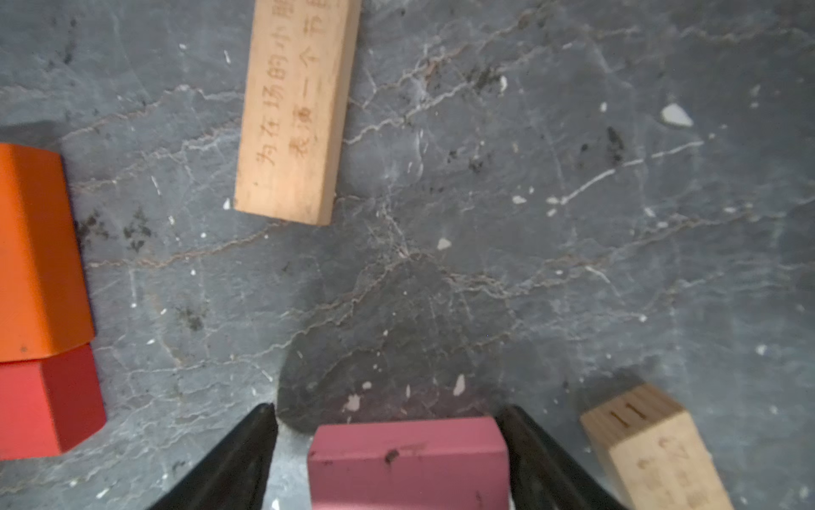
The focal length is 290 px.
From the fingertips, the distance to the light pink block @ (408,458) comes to 0.017 m.
